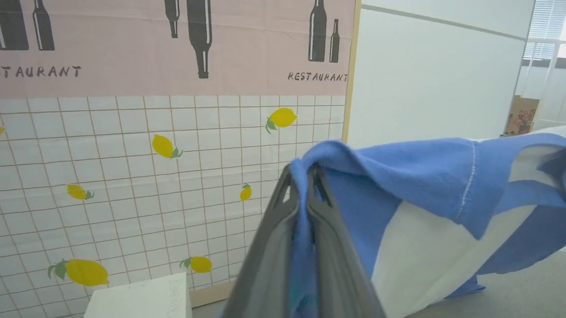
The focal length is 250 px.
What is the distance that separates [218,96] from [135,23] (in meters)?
0.206

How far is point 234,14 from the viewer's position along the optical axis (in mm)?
525

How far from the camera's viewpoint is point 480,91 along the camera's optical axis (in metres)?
1.122

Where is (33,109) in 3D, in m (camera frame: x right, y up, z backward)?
(-0.471, 0.092, -0.462)

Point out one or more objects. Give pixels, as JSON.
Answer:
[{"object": "T-shirt", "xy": [425, 243]}, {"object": "shirt", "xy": [425, 172]}]

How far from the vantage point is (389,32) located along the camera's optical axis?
0.859m

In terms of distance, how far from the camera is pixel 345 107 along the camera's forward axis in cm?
69.6

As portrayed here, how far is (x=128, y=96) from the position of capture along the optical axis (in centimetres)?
51.0

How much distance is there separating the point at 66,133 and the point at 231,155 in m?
0.333

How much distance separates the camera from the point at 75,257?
0.581m

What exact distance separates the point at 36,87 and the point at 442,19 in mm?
1253

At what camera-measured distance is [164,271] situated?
0.673 metres

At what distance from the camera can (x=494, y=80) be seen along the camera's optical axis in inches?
44.74

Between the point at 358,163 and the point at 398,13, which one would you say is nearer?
the point at 358,163

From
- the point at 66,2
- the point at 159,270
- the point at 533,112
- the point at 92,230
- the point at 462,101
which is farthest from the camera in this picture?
the point at 533,112

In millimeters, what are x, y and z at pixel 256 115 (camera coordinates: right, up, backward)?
(-66, 108, -616)

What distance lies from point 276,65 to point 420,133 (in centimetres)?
77.6

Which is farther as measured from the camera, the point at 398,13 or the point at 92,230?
the point at 398,13
